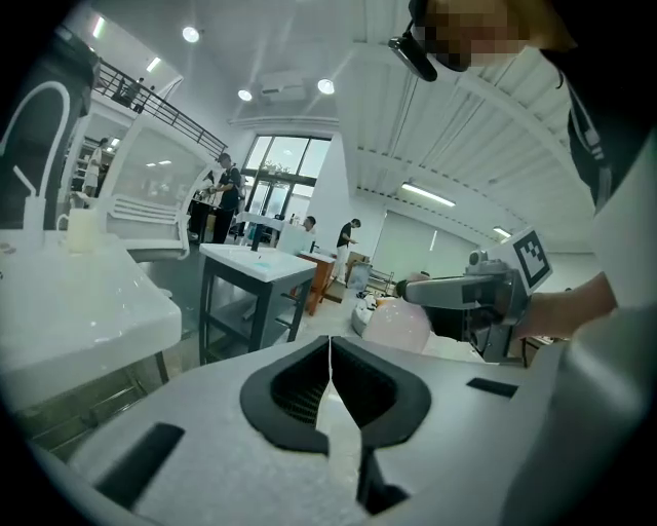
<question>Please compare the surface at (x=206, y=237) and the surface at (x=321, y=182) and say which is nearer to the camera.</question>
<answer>the surface at (x=206, y=237)</answer>
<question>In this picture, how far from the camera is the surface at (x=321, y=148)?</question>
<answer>approximately 16 ft</answer>
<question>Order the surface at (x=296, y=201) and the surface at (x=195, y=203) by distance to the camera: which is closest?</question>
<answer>the surface at (x=195, y=203)</answer>
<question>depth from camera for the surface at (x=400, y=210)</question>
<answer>approximately 14 ft</answer>
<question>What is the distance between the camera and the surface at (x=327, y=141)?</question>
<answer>approximately 16 ft</answer>
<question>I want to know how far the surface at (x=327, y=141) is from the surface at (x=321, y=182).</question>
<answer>approximately 6 ft</answer>
